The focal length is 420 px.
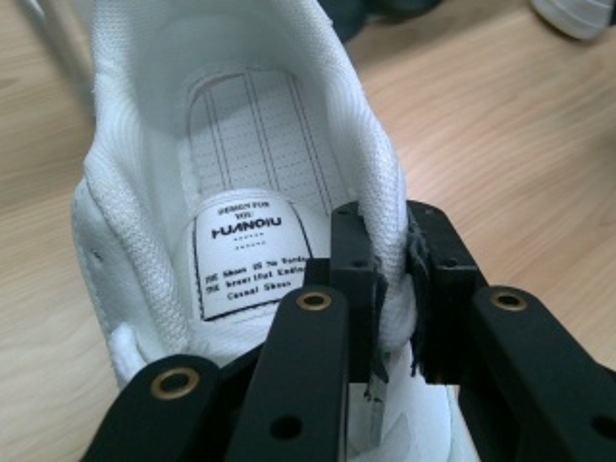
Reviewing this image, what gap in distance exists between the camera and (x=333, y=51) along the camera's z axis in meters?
0.118

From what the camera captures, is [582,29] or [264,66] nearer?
[264,66]

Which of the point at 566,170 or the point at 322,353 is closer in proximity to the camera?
the point at 322,353

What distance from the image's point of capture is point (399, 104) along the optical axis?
32.1 cm

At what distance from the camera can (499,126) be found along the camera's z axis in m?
0.334

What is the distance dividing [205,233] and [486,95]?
0.303 metres

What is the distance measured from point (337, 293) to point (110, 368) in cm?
18.4

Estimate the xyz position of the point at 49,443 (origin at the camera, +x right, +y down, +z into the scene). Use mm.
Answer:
(-118, 98, 201)

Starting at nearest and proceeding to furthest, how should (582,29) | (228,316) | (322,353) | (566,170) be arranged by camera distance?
(322,353), (228,316), (566,170), (582,29)

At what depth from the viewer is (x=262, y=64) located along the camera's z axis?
181mm

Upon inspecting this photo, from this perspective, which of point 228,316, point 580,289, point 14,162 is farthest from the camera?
point 580,289

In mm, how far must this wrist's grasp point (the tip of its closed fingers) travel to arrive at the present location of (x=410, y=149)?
214

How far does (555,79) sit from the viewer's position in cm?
37.2

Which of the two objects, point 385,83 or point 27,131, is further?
point 385,83

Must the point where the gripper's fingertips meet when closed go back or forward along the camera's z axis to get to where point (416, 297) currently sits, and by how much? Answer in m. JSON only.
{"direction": "back", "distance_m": 0.024}

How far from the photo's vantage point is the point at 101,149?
4.06 inches

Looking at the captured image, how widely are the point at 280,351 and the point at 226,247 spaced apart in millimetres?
71

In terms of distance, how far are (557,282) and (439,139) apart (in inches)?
5.37

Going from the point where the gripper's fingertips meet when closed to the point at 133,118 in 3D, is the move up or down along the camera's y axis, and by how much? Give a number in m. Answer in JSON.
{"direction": "up", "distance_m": 0.032}

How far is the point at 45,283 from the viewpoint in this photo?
0.226 m

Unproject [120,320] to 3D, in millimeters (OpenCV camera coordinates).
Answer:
(-48, 23, 111)

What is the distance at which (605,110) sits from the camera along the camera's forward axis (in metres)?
0.370

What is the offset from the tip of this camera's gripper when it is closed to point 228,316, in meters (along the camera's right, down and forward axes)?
(-0.040, 0.021, 0.004)

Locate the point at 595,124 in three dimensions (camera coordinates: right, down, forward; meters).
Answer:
(0.264, -0.098, 0.360)

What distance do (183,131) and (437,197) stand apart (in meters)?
0.187

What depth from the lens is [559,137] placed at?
34.4cm

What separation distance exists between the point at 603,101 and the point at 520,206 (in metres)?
0.174
